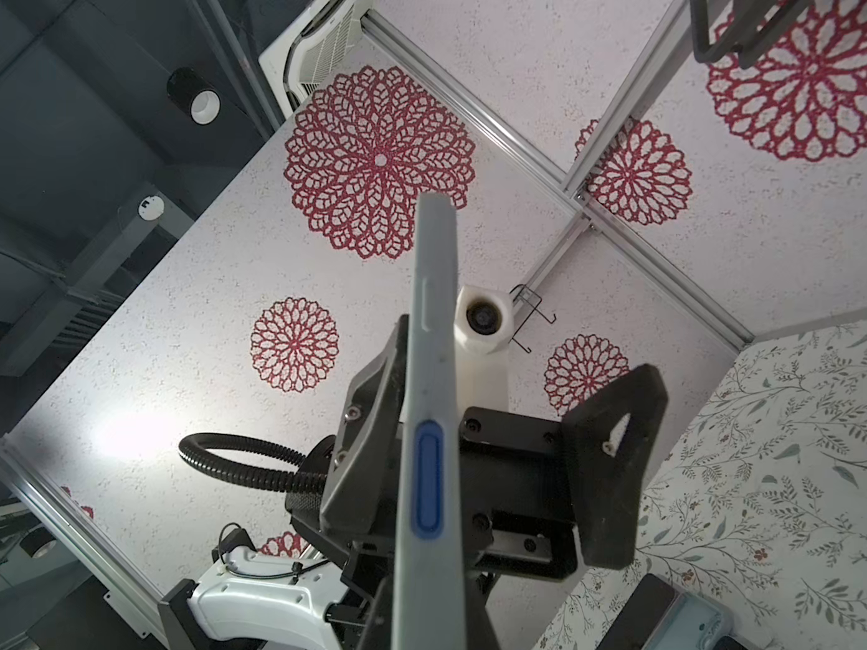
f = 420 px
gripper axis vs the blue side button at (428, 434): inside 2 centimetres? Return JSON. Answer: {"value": false}
